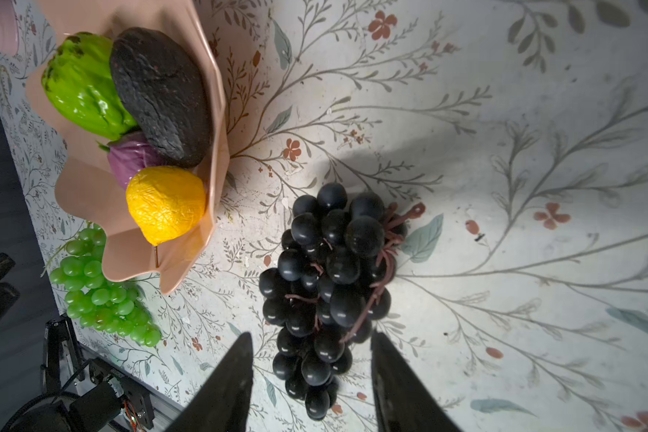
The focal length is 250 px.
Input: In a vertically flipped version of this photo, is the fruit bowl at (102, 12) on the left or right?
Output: left
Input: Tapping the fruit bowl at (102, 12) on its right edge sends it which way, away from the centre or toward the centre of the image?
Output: away from the centre
